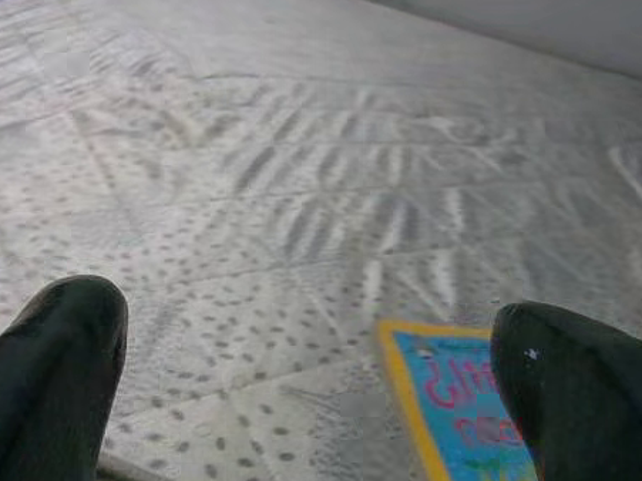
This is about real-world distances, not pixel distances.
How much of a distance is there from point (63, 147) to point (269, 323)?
287mm

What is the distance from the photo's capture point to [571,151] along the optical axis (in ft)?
2.926

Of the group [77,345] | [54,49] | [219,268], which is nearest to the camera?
[77,345]

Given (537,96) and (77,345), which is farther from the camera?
(537,96)

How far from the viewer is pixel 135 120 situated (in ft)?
2.021

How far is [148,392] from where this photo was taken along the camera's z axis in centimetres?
33.3

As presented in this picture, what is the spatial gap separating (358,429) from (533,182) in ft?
1.667

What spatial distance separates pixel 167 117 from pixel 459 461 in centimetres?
47.5

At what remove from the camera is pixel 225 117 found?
0.676 m

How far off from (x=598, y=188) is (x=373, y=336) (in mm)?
520

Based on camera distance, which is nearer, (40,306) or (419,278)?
(40,306)

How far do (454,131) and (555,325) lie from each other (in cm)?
77.6

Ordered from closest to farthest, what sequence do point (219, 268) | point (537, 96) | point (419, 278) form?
point (219, 268)
point (419, 278)
point (537, 96)

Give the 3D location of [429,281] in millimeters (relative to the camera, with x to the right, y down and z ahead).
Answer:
(94, 36, 508)

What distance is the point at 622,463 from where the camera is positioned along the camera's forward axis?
0.225 feet

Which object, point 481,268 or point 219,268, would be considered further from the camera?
point 481,268

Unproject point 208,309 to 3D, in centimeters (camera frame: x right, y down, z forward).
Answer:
(-8.0, 5.0, 40.5)

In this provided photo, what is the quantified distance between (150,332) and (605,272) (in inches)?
18.60

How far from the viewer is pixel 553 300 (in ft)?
1.766

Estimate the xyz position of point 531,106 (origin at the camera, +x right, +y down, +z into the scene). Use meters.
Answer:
(0.360, -0.229, 1.033)

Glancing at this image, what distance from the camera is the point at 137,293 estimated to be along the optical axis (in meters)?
0.398

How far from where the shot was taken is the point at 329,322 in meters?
0.428

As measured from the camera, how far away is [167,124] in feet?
2.058
